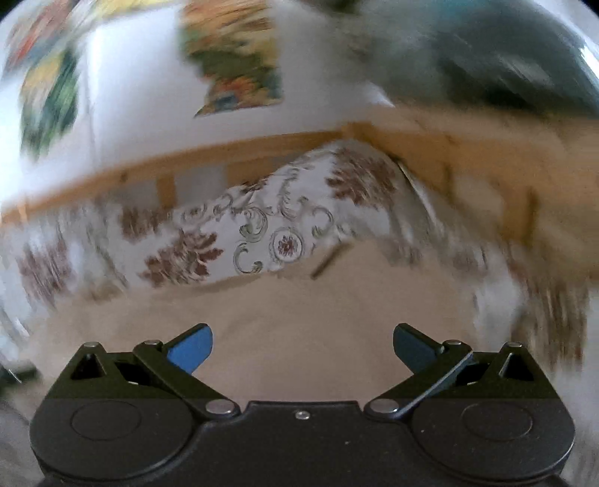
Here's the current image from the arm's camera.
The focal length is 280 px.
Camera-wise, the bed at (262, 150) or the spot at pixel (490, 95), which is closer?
the spot at pixel (490, 95)

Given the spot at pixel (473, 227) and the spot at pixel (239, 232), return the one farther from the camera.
the spot at pixel (239, 232)

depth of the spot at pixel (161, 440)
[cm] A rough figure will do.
4cm

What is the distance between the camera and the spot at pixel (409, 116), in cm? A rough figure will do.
54cm

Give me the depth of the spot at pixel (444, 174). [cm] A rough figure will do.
46cm

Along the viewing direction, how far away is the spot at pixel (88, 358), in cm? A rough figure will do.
7cm

